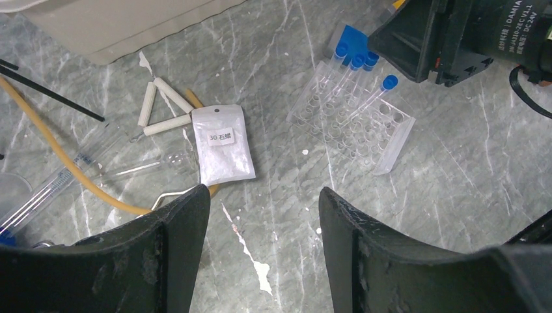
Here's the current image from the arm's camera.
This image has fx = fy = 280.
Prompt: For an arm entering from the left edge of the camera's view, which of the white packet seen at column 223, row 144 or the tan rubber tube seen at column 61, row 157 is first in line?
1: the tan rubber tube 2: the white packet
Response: 1

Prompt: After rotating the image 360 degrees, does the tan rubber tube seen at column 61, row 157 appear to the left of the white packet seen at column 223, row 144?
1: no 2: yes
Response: 2

